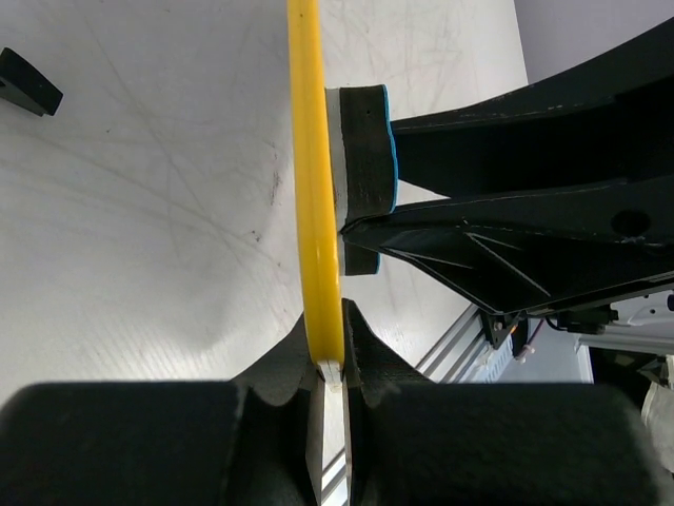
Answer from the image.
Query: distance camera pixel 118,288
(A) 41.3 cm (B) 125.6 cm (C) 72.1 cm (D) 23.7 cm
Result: (D)
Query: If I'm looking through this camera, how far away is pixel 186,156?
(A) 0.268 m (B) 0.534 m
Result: (A)
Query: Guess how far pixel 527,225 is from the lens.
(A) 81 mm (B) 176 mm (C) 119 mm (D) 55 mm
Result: (C)
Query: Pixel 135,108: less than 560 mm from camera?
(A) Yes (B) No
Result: (A)
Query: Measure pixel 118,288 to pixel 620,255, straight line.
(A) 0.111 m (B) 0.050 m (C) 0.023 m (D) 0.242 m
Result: (D)
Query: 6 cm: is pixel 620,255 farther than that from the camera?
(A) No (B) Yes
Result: (B)
